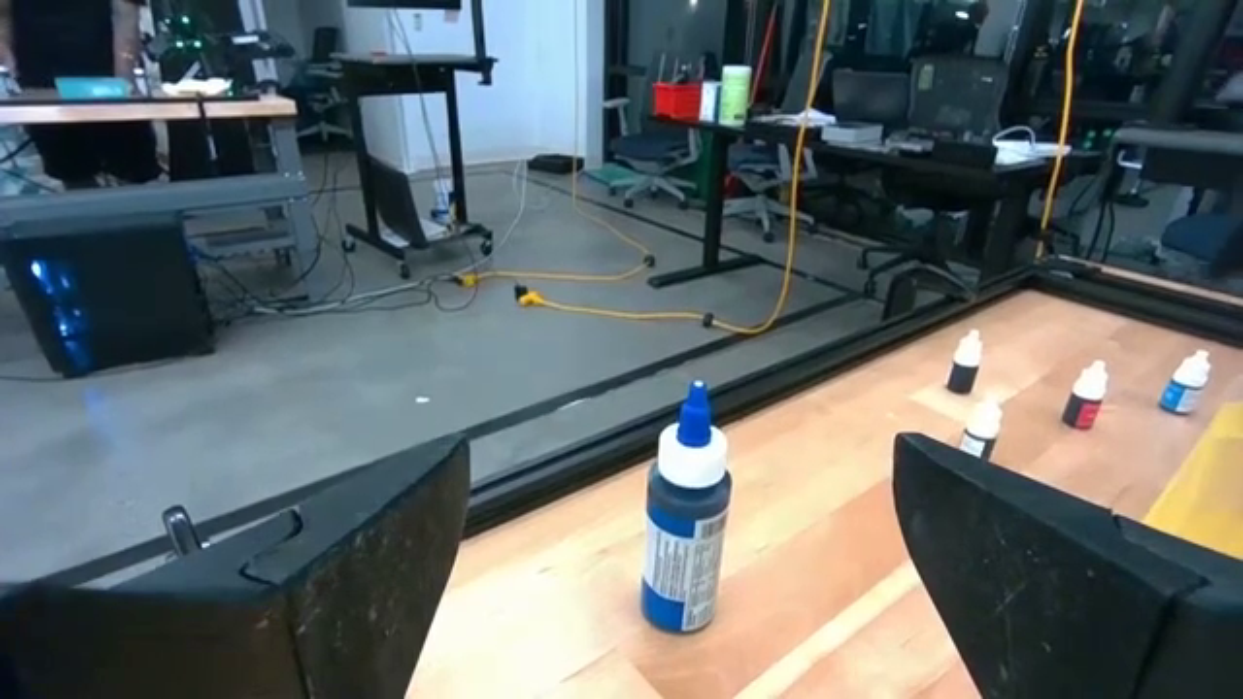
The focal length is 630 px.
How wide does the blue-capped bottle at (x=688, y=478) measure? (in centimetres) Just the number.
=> 3.2
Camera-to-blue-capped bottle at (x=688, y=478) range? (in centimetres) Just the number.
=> 24.4
